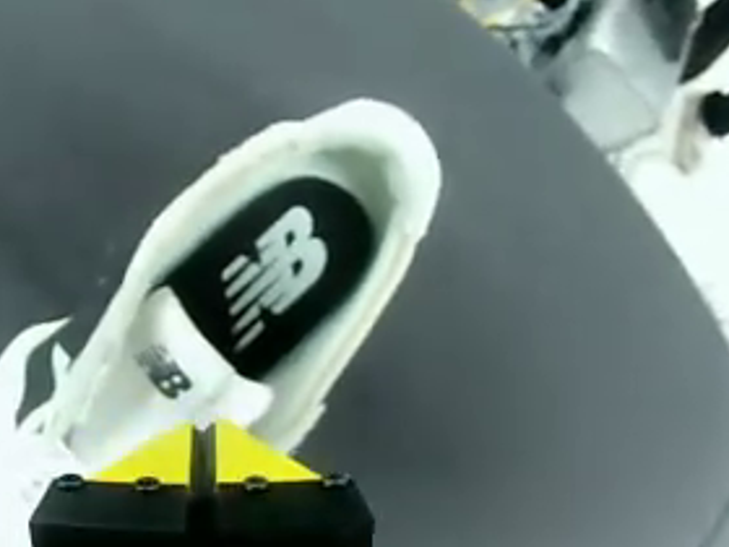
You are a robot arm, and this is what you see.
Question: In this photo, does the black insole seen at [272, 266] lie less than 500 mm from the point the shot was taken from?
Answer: yep

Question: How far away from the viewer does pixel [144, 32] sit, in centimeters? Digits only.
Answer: 25.1

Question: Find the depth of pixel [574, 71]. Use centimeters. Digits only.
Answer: 98.7

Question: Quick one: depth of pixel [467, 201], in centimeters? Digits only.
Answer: 30.0

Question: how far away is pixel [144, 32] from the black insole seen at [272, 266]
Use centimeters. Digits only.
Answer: 14.8

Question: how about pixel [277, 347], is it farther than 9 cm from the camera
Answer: yep

